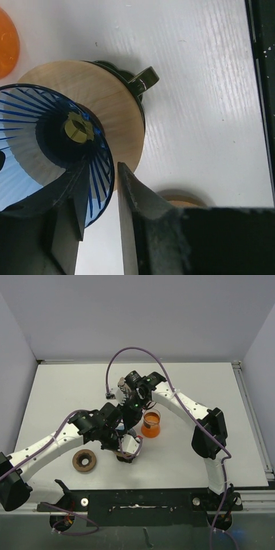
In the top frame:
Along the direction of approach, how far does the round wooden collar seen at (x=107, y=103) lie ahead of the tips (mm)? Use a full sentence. The along-axis distance from the fingertips to the round wooden collar seen at (x=107, y=103) works out to 41 millimeters.
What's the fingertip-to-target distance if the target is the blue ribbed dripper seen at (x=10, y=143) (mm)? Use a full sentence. The blue ribbed dripper seen at (x=10, y=143) sits 70 millimeters from the gripper's fingertips.
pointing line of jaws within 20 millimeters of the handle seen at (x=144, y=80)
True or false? False
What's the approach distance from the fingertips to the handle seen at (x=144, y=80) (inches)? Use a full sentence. The forward offset of the handle seen at (x=144, y=80) from the gripper's fingertips along the gripper's axis is 2.7 inches.
